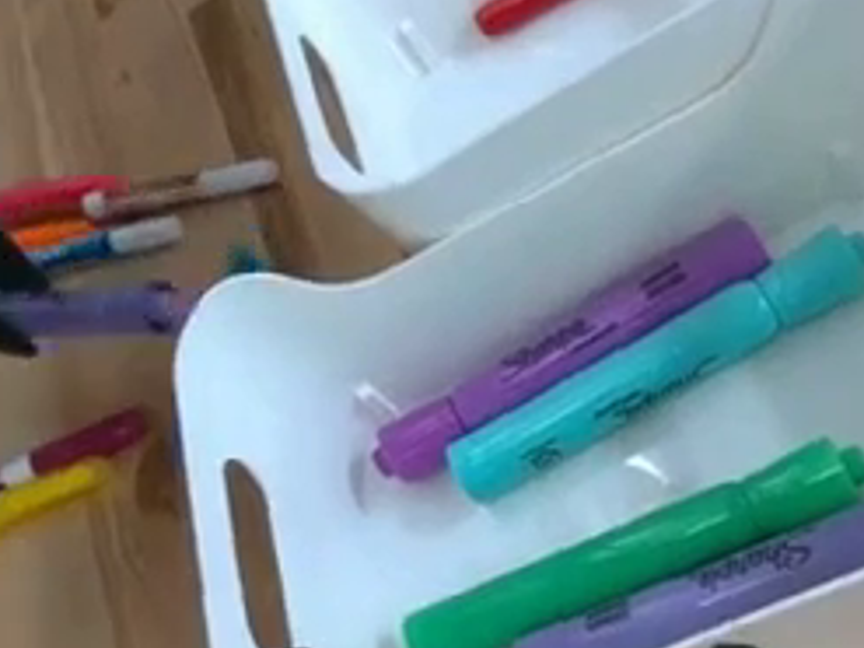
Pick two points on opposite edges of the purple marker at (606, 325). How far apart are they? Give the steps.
Physical span ≈ 11.9 cm
Endpoints: (379, 469), (752, 234)
Span in the image = √((752 - 379)² + (469 - 234)²) = 441 px
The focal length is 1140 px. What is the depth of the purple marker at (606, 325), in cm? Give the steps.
Depth = focal length × physical span / span in the image = 1140 × 11.9 / 441 = 30.8 cm
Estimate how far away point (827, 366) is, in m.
0.288
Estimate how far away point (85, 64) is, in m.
0.515
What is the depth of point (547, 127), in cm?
26.8
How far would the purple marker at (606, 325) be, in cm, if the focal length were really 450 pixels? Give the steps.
Depth = focal length × physical span / span in the image = 450 × 11.9 / 441 = 12.1 cm
